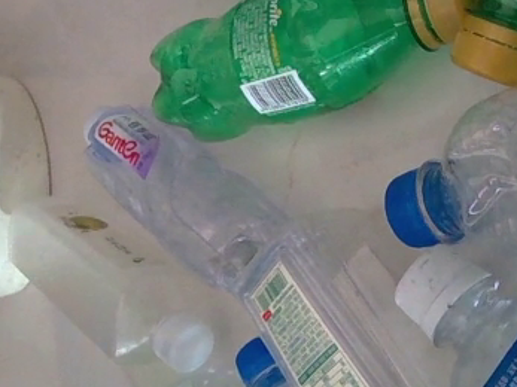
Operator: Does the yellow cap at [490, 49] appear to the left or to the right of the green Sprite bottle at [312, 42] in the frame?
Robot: Right.
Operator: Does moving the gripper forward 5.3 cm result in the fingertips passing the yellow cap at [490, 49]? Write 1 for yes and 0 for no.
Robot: 0
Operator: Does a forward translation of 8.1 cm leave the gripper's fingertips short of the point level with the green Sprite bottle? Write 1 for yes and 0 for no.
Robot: 1
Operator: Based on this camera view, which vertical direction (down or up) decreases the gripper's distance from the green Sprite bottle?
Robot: Up.
